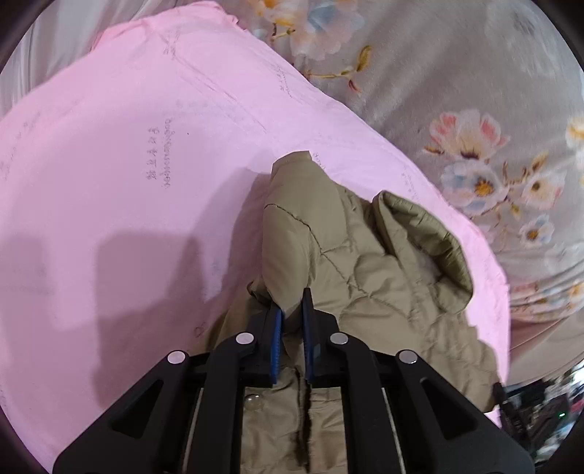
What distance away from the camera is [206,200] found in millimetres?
196

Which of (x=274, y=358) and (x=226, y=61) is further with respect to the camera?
(x=226, y=61)

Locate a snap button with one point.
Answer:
(252, 403)

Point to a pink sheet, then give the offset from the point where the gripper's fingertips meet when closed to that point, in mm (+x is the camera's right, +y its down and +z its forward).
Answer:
(110,182), offset (-163, -83, 18)

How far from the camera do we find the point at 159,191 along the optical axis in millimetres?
174

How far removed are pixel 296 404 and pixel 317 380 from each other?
90 millimetres

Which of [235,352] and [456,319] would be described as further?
[456,319]

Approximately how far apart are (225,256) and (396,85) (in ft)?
1.584

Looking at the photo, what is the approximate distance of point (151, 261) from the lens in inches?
5.80

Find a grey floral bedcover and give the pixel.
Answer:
[456, 91]

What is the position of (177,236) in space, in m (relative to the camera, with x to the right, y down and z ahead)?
(-0.093, 0.000, 0.167)

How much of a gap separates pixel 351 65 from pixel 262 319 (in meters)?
0.516

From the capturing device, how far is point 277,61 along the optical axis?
365 mm

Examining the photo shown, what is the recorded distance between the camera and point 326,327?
0.086 metres

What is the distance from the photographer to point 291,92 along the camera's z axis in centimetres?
35.0

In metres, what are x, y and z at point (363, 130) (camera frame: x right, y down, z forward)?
(0.158, -0.233, 0.437)

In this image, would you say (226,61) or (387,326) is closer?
(387,326)

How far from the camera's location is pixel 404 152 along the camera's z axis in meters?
0.502

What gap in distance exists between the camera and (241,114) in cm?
26.3

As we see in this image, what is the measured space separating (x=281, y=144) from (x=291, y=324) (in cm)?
24.9

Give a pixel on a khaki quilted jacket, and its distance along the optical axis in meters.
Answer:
(365, 263), 0.221 meters
